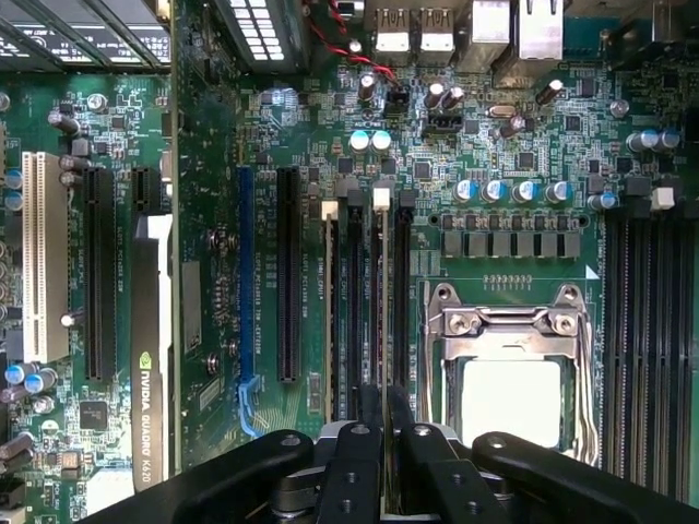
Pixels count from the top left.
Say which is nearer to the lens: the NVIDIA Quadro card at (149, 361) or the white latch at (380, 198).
NVIDIA Quadro card

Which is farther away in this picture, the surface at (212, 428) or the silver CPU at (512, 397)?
silver CPU at (512, 397)

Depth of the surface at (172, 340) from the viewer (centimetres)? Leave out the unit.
11.9

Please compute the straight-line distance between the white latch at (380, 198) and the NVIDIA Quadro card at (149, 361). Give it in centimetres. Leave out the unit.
10.0

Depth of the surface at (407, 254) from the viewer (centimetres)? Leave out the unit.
18.5

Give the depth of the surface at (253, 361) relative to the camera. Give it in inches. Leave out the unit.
7.4

